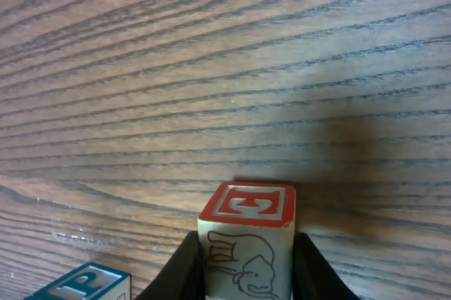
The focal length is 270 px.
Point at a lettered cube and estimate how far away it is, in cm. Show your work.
Position in the image: (247, 215)
Edge pixels: (200, 240), (293, 242)
Apparent size = √((293 − 200)² + (242 − 240)²) = 93 px
Real size ≈ 2.8 cm
Distance = focal length × real size / apparent size = 270 × 2.8 / 93 = 8.1 cm
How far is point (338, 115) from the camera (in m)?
0.104
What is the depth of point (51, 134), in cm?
14.7
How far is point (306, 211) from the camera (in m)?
0.111
